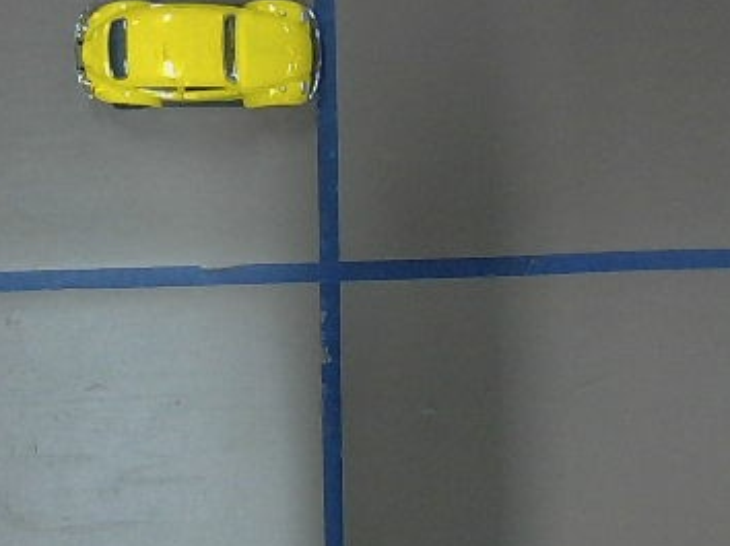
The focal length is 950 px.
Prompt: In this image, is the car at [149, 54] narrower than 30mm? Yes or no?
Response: No

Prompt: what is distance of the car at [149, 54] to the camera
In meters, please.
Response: 0.434m

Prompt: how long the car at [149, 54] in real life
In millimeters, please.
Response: 114mm

